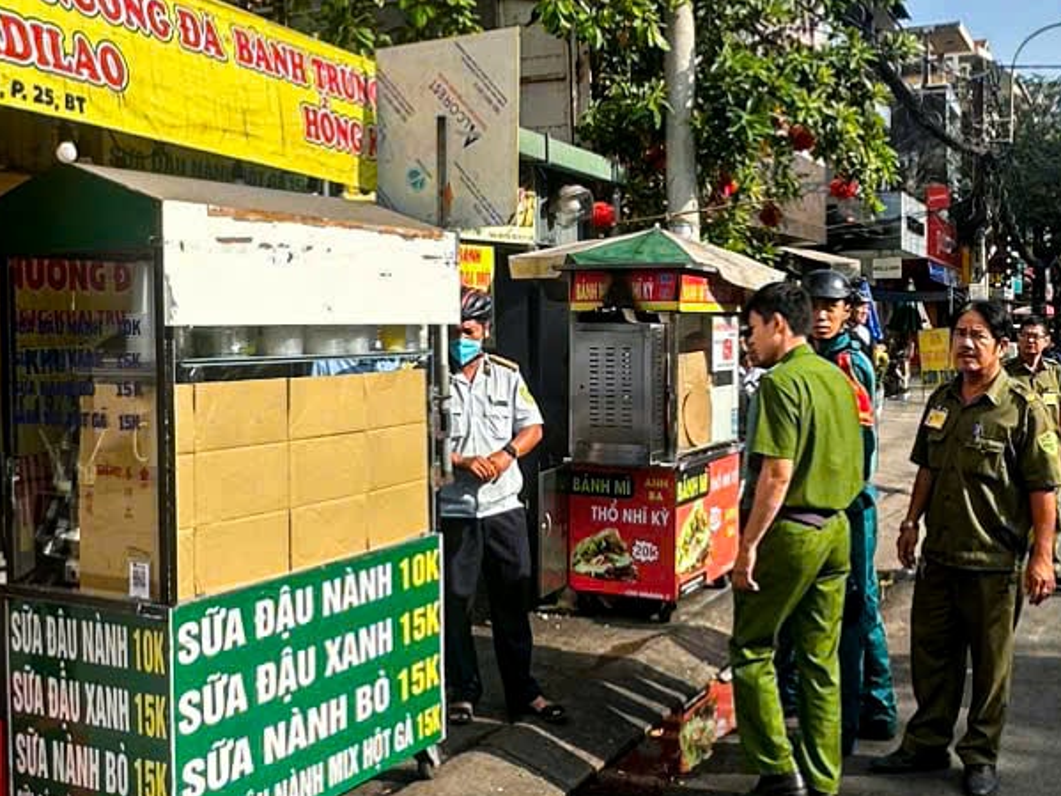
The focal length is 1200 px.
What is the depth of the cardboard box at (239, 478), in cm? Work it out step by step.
Endpoints: (177, 491), (288, 477)
True size: about 35.8 cm
Size in pixels = sqrt((288 - 177)^2 + (491 - 477)^2) = 112 px
Distance = focal length * true size / size in pixels = 1200 * 35.8 / 112 = 383.6 cm
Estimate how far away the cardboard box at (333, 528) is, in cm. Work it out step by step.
Endpoints: (290, 533), (367, 533)
True size: about 26.9 cm
Size in pixels = 367 - 290 = 77 px
Distance = focal length * true size / size in pixels = 1200 * 26.9 / 77 = 419.2 cm
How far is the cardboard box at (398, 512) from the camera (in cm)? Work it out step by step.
Endpoints: (399, 485), (399, 543)
True size: about 22.1 cm
Size in pixels = 543 - 485 = 58 px
Distance = focal length * true size / size in pixels = 1200 * 22.1 / 58 = 457.2 cm
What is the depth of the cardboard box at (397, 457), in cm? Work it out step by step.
Endpoints: (396, 427), (396, 486)
True size: about 22.6 cm
Size in pixels = 486 - 427 = 59 px
Distance = focal length * true size / size in pixels = 1200 * 22.6 / 59 = 459.7 cm
